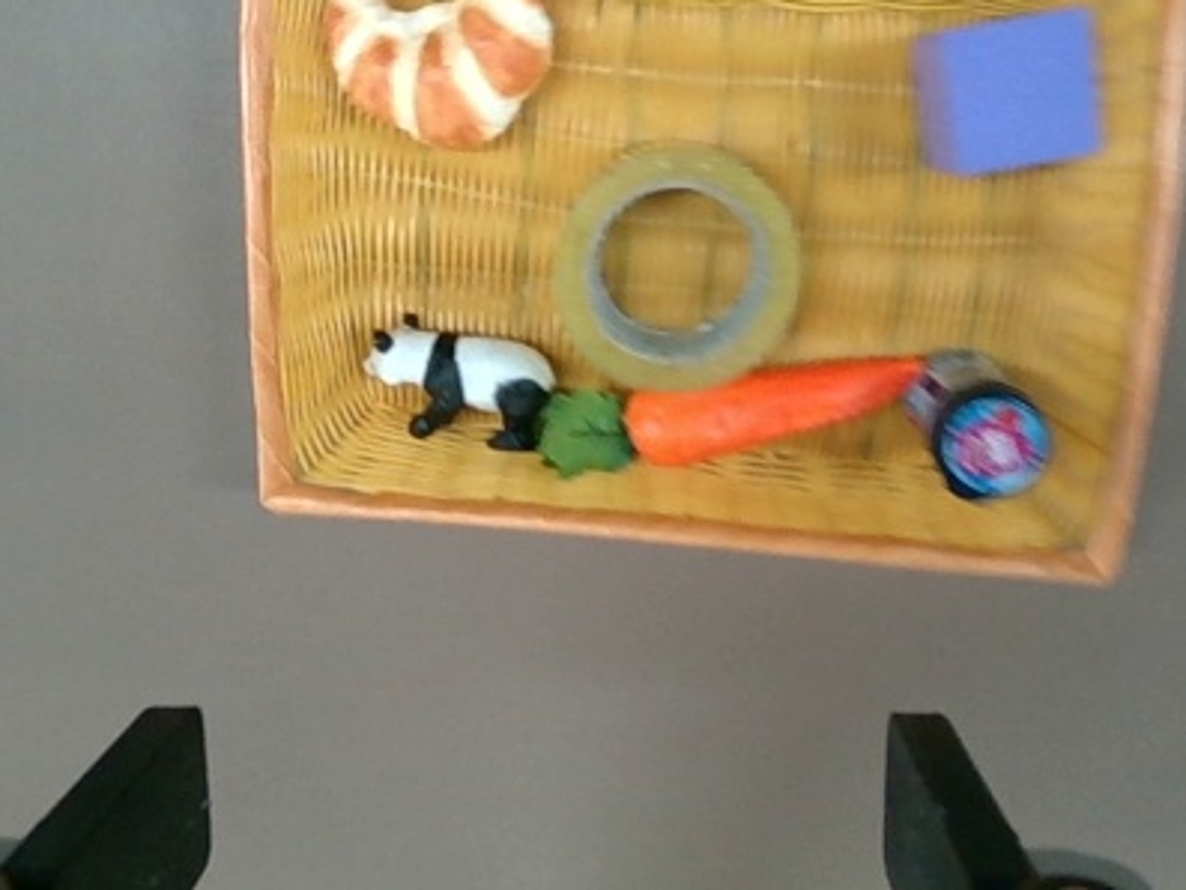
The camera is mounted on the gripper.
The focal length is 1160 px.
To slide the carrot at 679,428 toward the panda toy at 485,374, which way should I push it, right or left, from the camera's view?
left
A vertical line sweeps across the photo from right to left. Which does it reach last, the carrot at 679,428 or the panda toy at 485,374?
the panda toy
